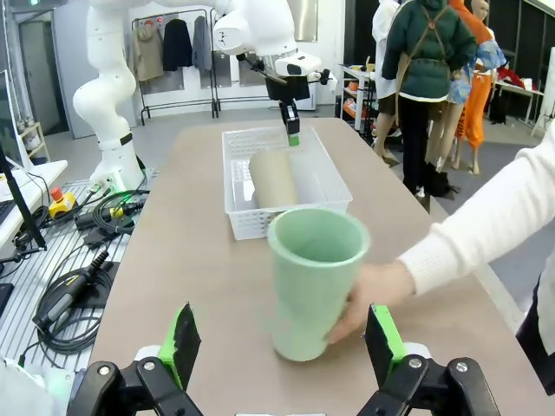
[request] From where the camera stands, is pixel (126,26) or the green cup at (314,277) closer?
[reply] the green cup at (314,277)
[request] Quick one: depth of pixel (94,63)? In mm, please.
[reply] roughly 705 mm
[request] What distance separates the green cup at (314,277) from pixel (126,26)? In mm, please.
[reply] roughly 4118 mm
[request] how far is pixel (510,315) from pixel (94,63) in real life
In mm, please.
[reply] roughly 2087 mm
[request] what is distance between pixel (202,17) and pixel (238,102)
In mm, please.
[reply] roughly 1229 mm
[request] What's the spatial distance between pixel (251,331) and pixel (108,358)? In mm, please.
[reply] roughly 199 mm
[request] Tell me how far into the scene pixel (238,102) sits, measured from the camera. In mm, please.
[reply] roughly 3901 mm
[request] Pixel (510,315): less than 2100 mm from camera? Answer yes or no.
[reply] yes
